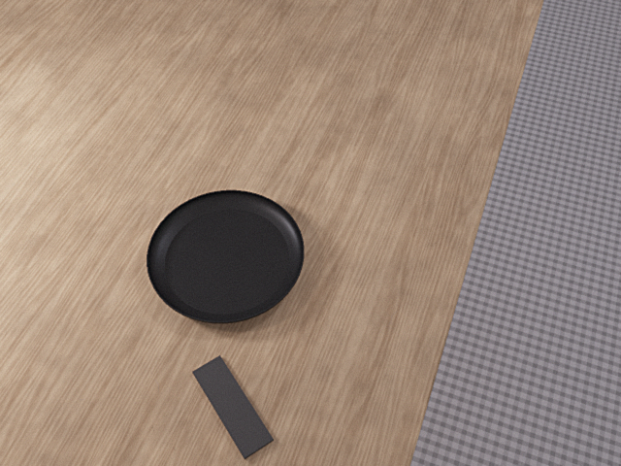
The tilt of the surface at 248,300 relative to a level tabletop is 0°.
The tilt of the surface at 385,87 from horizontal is 0°.
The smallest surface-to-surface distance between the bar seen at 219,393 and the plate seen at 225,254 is 3.2 cm.
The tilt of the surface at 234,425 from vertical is 90°.
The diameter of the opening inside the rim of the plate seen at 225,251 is 17.3 cm.
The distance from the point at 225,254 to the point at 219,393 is 16.5 cm.
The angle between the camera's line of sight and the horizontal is 55°.
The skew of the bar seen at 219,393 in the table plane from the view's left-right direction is 56°.
